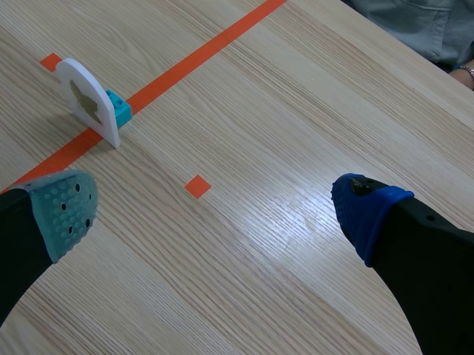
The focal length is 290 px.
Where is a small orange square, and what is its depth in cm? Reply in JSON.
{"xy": [196, 186], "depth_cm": 30.5}
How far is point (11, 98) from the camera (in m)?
0.304
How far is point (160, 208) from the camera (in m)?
0.289
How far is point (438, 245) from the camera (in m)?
0.067
